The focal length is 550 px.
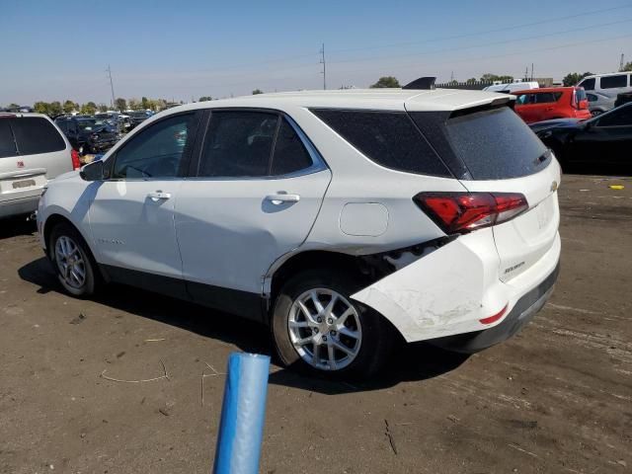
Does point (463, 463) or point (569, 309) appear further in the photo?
point (569, 309)

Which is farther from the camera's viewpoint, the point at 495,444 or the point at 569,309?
the point at 569,309

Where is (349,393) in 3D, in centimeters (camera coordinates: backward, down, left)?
(-329, 93, -20)

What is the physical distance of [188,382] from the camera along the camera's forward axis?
3518 millimetres

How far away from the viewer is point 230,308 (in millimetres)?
3797

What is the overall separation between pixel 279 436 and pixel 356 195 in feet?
4.46

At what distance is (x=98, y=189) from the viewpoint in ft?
15.0

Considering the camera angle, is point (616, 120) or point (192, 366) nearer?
point (192, 366)

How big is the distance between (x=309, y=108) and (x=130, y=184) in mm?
1708

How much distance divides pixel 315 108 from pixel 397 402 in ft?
5.91

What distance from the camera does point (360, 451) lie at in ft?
9.11

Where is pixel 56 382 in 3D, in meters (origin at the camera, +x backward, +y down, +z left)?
(-3.61, 0.95, 1.69)

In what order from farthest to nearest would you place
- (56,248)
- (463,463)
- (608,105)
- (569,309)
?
(608,105), (56,248), (569,309), (463,463)

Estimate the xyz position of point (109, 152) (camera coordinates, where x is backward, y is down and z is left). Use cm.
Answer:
(-457, -70, 171)

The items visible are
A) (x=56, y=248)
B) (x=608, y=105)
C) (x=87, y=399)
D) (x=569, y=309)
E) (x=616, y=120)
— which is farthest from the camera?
(x=608, y=105)

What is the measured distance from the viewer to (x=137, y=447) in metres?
2.88

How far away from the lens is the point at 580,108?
17.7 m

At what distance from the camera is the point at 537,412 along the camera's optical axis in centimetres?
304

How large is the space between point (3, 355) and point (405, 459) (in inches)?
120

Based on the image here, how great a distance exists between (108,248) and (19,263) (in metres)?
2.68

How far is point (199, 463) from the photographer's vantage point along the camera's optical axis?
2.74m

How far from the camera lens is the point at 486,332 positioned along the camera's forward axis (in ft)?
9.50

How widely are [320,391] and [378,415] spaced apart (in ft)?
1.37
